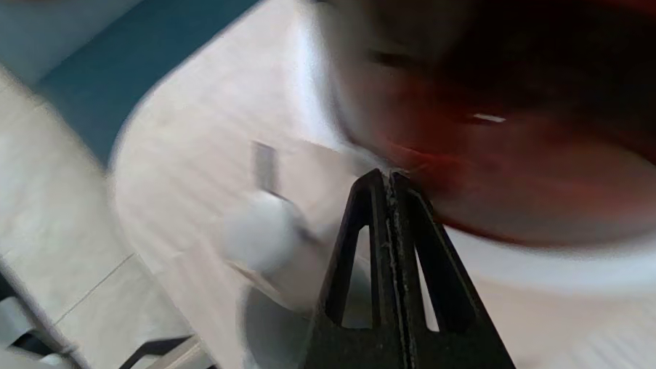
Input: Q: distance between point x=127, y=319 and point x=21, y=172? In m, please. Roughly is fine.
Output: 0.7 metres
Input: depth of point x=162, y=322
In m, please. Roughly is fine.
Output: 1.2 metres
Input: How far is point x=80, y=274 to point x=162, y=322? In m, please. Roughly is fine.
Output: 0.3 metres
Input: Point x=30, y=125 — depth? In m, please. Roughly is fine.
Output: 1.7 metres
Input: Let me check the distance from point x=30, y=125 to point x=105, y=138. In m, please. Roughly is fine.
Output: 1.0 metres
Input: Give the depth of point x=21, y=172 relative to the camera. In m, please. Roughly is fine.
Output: 1.6 metres
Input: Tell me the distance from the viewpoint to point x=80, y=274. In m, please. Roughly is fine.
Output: 1.4 metres
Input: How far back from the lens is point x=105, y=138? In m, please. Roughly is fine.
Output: 0.9 metres
